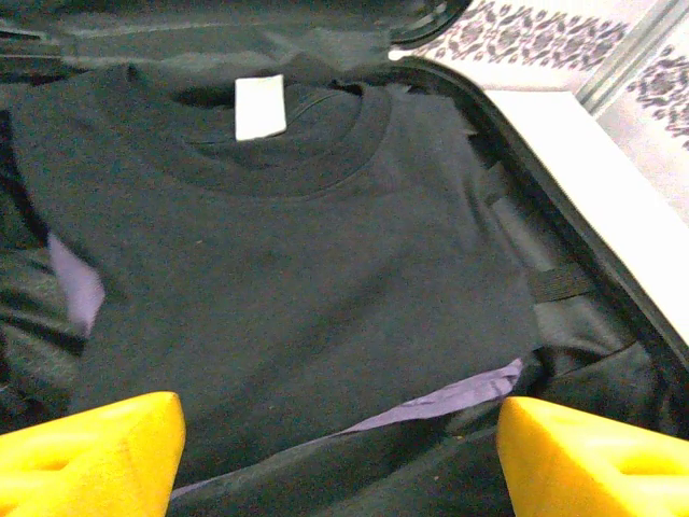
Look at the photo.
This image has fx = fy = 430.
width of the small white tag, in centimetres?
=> It measures about 3.2 cm.
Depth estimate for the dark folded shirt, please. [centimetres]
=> Roughly 21.6 cm from the viewpoint.
